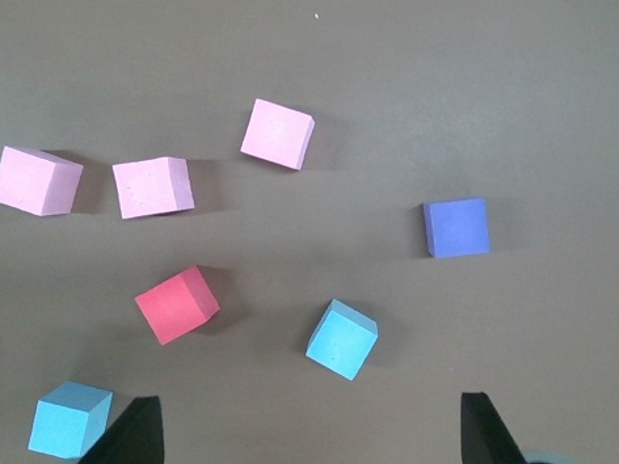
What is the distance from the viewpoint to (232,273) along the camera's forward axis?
0.626 m

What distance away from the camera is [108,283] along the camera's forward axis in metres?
0.643

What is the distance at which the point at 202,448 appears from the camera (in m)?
0.651

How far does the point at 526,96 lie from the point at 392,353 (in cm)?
34.5

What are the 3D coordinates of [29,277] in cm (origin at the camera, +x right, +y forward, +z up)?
(-34.5, 65.1, -5.6)

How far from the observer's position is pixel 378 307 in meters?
0.613

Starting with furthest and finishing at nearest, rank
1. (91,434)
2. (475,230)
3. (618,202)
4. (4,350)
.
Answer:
(4,350) > (91,434) > (618,202) > (475,230)

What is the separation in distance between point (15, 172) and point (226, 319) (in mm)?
287

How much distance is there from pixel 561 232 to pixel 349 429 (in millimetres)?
352

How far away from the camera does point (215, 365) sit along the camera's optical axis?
25.15 inches

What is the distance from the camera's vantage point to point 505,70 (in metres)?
0.572

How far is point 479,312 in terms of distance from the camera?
1.973 ft

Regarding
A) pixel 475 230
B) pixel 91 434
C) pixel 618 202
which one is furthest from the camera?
pixel 91 434

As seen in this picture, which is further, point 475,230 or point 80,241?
point 80,241

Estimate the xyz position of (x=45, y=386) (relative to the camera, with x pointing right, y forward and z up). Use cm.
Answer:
(-33.0, 66.1, -19.3)

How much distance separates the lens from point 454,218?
1.758 feet

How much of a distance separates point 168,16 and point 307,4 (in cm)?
16.6

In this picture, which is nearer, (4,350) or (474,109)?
(474,109)

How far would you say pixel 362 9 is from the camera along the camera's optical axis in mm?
582

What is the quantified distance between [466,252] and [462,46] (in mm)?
242

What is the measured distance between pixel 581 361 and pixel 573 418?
0.073 m

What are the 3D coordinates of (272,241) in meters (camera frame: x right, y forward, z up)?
(-0.044, 0.618, -0.012)
